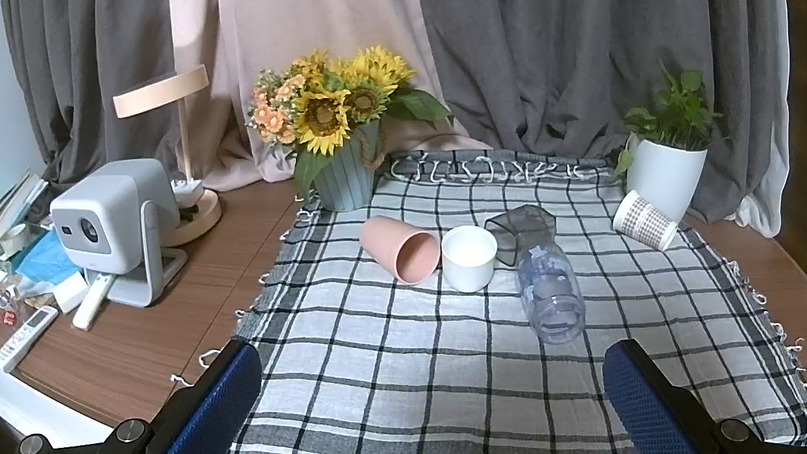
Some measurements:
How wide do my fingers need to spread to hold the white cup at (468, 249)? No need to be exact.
For the white cup at (468, 249), the width is 6cm.
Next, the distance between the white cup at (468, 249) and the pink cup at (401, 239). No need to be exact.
The white cup at (468, 249) and the pink cup at (401, 239) sit about 8cm from each other.
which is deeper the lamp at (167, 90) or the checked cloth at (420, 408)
Comparing the checked cloth at (420, 408) and the lamp at (167, 90), the more distant object is the lamp.
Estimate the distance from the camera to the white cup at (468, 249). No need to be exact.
Along the camera's viewing axis, the white cup at (468, 249) is 51cm out.
